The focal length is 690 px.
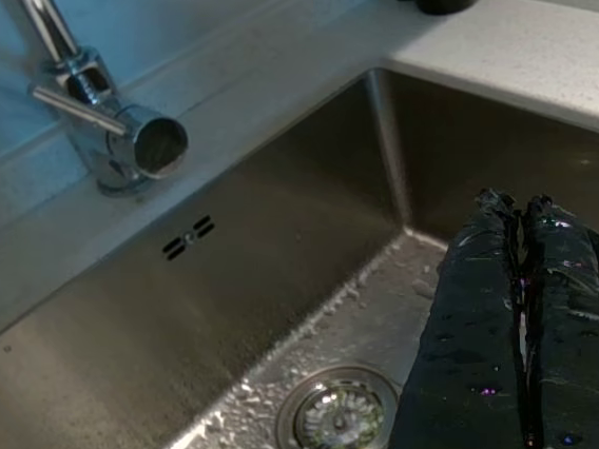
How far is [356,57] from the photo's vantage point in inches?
26.57

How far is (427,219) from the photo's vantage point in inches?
29.29

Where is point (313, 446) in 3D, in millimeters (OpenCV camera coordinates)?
(13, 199, 614)

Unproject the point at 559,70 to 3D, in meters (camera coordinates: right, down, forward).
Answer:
(0.225, -0.136, 0.574)

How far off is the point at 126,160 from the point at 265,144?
0.440 feet

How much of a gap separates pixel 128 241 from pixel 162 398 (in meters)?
0.161

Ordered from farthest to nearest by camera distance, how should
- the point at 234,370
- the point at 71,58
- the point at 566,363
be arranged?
the point at 234,370
the point at 71,58
the point at 566,363

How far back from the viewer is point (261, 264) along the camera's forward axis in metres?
0.661

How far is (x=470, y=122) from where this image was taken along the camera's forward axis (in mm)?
622

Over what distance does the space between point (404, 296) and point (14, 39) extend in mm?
396

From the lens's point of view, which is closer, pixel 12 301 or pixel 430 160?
pixel 12 301

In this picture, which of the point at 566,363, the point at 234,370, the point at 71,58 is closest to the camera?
the point at 566,363

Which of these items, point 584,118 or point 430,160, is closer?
point 584,118

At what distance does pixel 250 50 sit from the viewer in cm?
68.9

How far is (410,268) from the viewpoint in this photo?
0.727m

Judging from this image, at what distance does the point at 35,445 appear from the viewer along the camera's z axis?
22.26 inches

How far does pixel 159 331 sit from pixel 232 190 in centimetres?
13.3

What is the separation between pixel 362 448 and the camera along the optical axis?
599 millimetres

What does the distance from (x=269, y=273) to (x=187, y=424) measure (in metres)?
0.161

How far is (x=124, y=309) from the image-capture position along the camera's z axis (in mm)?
575

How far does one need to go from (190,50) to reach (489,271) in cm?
57.9

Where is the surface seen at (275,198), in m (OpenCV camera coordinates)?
(-0.018, -0.023, 0.646)

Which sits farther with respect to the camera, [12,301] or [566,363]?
[12,301]
